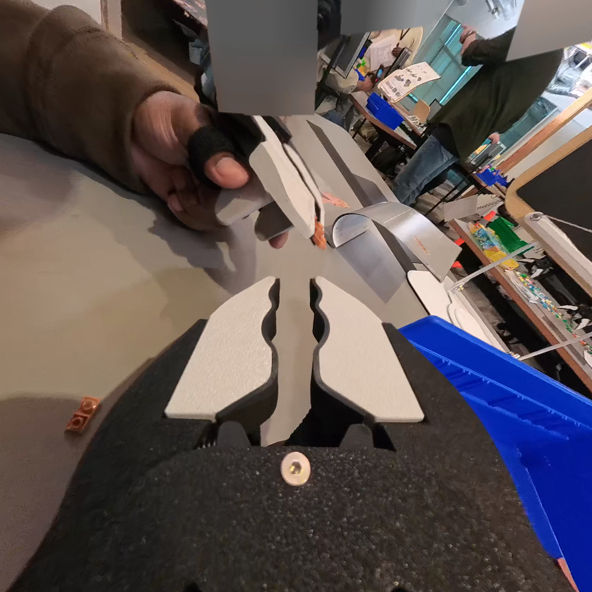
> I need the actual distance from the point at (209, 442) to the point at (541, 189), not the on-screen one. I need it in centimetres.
Approx. 53.2 cm.
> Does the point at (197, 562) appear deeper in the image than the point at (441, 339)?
No.
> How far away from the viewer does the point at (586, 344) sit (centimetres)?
Approx. 139.5 cm.
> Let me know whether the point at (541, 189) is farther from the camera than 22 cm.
Yes.
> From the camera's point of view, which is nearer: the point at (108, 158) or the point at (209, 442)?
The point at (209, 442).
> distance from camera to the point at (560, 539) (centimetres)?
Approx. 24.5 cm.
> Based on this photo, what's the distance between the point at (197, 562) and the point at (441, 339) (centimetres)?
Approx. 17.2 cm.
